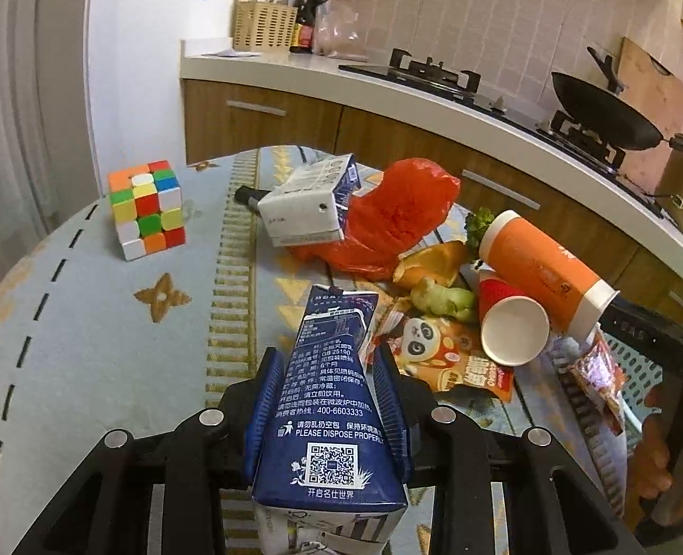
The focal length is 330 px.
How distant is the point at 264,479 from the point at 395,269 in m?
0.21

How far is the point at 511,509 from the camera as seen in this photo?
0.06m

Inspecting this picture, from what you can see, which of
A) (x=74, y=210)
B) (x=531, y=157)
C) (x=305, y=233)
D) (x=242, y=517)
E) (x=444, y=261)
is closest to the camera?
(x=242, y=517)

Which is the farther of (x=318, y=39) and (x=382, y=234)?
(x=318, y=39)

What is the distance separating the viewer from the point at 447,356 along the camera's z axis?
0.21 m

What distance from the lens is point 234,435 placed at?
0.07 meters

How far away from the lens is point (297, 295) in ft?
0.78

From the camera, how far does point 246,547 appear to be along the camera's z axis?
11.2 centimetres

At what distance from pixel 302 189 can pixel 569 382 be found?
281 millimetres

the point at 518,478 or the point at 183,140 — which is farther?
the point at 183,140

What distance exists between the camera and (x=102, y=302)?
18.5cm

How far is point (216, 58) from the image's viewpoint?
0.51 metres

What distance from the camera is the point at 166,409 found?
0.498 feet

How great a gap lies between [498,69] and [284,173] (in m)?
0.86

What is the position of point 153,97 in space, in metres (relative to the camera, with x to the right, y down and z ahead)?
(-0.391, -0.378, 0.517)

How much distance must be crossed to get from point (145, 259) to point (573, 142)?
829 millimetres

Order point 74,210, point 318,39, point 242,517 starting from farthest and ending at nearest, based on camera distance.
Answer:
1. point 318,39
2. point 74,210
3. point 242,517

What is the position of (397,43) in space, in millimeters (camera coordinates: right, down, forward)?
(187, -753, 835)

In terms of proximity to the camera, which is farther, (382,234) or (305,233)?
(382,234)

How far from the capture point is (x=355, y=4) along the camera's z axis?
0.79m

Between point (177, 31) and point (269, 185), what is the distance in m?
0.52

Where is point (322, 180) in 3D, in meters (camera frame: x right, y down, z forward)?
(-0.013, -0.071, 0.229)

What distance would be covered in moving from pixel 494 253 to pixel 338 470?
0.22 m
